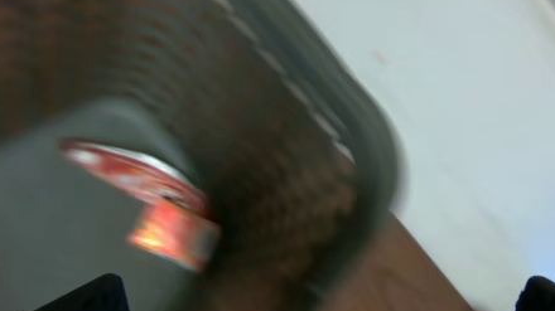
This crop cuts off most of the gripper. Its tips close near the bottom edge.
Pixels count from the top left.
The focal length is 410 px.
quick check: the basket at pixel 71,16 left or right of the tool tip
left
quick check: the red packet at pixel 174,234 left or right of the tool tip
left
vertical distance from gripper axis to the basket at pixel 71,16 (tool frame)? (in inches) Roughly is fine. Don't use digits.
up by one inch
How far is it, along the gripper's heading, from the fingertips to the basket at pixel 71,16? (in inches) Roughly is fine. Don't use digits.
eleven inches
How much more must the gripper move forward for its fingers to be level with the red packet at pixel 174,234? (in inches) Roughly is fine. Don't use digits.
eleven inches
